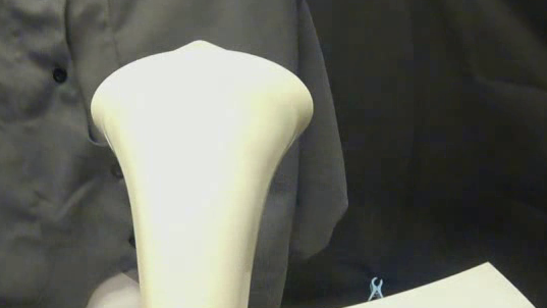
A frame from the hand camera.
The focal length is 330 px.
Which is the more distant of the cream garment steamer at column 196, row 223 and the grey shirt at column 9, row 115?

The grey shirt

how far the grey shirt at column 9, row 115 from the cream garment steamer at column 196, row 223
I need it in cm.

25.3 cm

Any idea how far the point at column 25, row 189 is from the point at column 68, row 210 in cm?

5.2 cm

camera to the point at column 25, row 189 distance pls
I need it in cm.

24.3 cm

